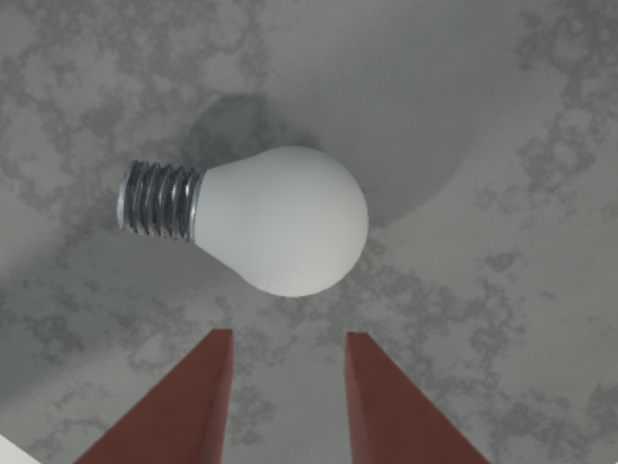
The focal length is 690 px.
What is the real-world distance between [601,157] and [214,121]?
0.139 metres

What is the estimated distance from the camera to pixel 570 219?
255 millimetres

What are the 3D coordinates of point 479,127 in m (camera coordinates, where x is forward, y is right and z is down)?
(0.245, 0.060, -0.037)

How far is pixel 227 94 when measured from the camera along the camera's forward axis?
24.6 cm

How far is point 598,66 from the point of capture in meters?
0.236

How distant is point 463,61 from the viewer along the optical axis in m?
0.238

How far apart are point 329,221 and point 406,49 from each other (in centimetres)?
7.1

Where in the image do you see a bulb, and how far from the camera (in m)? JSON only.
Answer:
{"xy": [257, 215], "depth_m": 0.211}

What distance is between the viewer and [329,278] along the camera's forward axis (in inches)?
8.72

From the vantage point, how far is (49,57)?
0.806 ft

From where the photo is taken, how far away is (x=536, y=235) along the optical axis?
0.844ft

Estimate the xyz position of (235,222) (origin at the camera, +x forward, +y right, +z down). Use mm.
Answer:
(215, -23, -3)

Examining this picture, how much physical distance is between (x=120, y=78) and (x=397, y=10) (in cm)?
10.1

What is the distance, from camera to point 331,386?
0.927 feet
